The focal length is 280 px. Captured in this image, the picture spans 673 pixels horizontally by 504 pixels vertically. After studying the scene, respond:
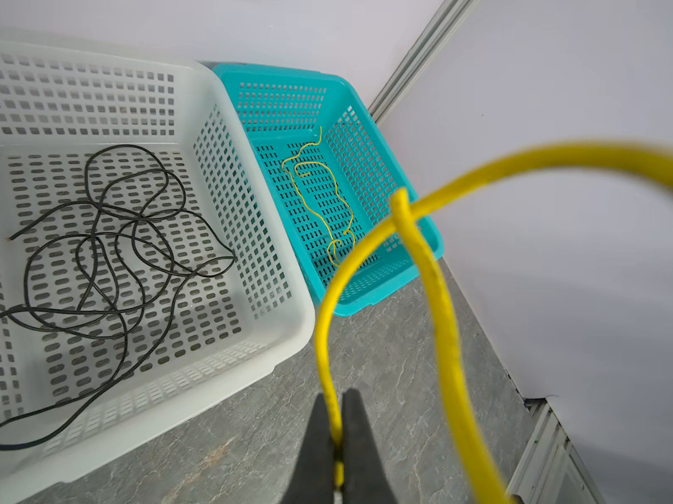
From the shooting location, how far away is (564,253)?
0.522 metres

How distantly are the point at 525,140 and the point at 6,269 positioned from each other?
727 mm

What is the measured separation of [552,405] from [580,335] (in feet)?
0.573

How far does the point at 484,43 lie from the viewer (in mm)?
527

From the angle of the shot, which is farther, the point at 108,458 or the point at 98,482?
the point at 98,482

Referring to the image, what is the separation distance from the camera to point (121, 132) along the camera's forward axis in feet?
1.141

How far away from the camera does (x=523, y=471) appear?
509 millimetres

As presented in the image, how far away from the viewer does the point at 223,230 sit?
0.367 meters

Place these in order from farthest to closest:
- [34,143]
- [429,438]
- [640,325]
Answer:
1. [640,325]
2. [429,438]
3. [34,143]

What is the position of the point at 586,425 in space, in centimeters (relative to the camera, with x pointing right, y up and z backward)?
(49.8, -32.3, -58.0)

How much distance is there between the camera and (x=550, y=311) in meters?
0.564

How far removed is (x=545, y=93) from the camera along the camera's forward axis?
0.484 m

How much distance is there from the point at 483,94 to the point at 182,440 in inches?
27.21

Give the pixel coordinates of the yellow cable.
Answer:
(324, 331)

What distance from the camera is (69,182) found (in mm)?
311

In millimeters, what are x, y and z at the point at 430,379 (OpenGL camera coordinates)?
(155, -198, -480)

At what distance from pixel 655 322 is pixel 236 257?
2.137 feet

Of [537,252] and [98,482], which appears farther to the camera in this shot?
[537,252]

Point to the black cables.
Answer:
[109,244]
